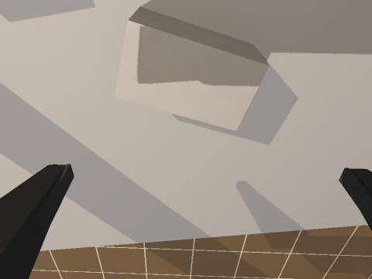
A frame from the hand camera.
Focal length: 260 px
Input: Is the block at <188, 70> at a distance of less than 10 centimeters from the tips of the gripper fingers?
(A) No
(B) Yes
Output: B
